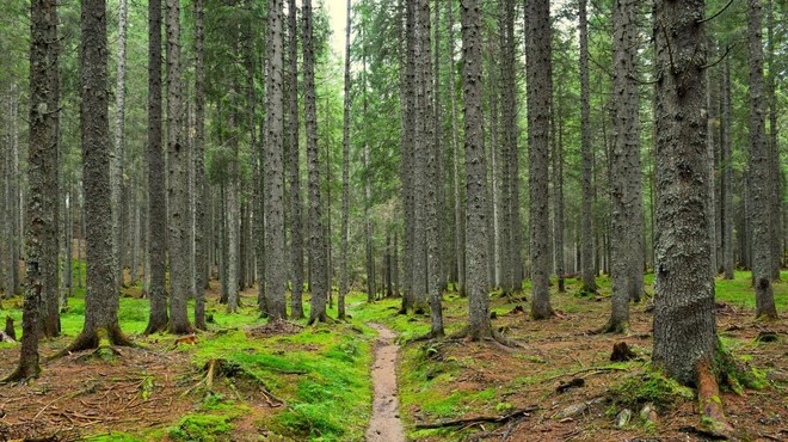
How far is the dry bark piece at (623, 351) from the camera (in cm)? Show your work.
Edges: (610, 356), (636, 356)
Physical span ≈ 38.5 cm
Span in the image = 636 - 610 = 26 px
Focal length ≈ 520 px
Depth = focal length × physical span / span in the image = 520 × 38.5 / 26 = 770.0 cm
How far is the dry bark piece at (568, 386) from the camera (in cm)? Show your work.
Edges: (555, 389), (585, 380)
Physical span ≈ 38.4 cm
Span in the image = √((585 - 555)² + (389 - 380)²) = 31 px
Depth = focal length × physical span / span in the image = 520 × 38.4 / 31 = 644.1 cm
